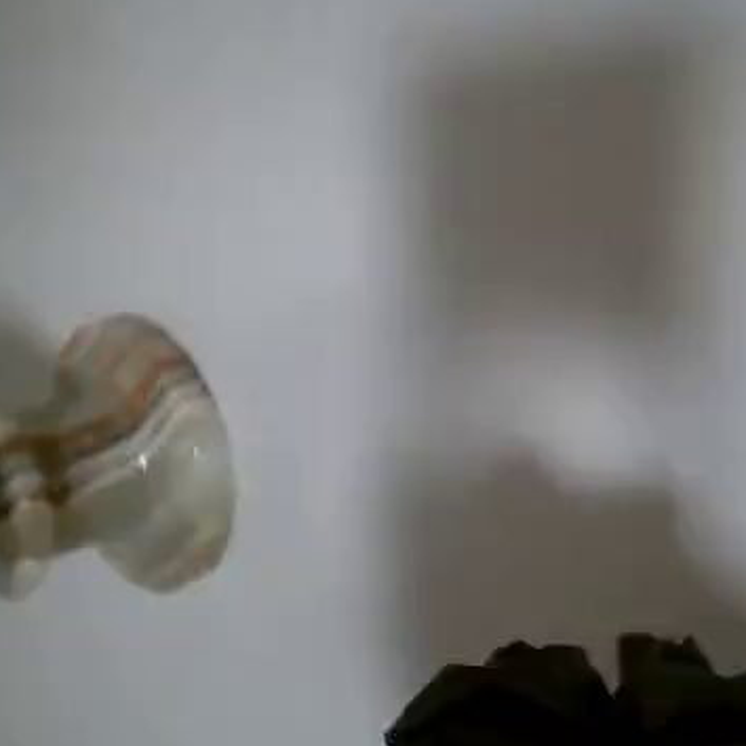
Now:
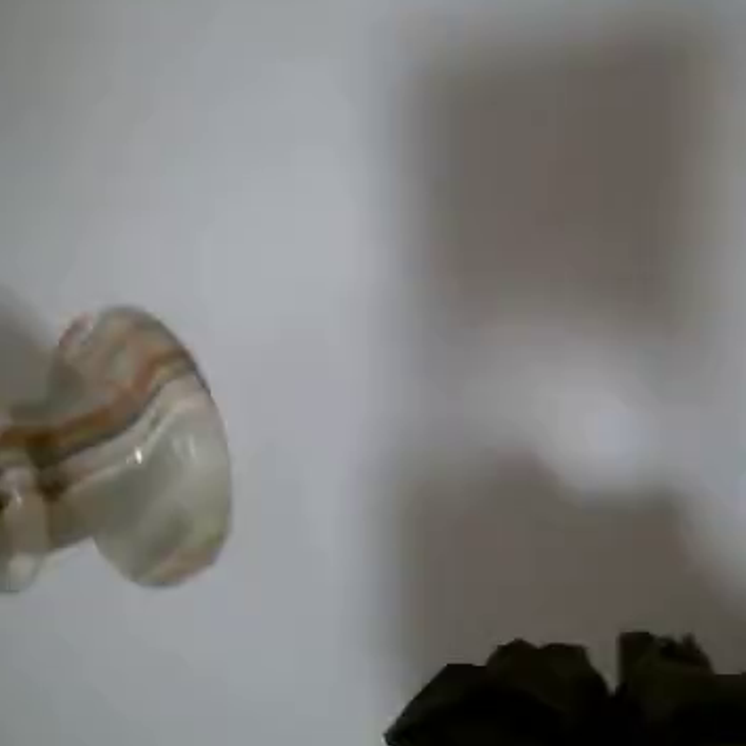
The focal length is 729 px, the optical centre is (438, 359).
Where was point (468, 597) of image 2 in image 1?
[469, 596]
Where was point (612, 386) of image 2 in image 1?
[607, 387]
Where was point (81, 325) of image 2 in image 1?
[84, 333]
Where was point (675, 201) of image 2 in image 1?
[667, 206]
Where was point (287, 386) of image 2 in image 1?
[288, 390]
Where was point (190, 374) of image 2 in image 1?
[193, 380]
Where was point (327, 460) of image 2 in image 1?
[328, 462]
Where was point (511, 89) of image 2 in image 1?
[506, 97]
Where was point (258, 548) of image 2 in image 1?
[260, 550]
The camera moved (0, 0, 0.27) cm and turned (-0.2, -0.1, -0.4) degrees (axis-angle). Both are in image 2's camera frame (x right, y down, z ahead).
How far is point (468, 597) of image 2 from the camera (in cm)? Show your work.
Same point in image 1: (469, 596)
Lens distortion: small
With the camera's turn undone = (469, 596) rotated by (0.2, 0.1, 0.4) degrees = (469, 593)
Shift in y = 593 - 597 = -4 px, too small to triangulate
Depth by eye ≈ 16.0 cm
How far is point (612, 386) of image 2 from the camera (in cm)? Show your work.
Same point in image 1: (607, 387)
Lens distortion: small
With the camera's turn undone = (607, 387) rotated by (0.2, 0.1, 0.4) degrees = (608, 386)
Shift in x = 608 - 612 = -4 px, too small to triangulate
Depth by eye ≈ 12.9 cm
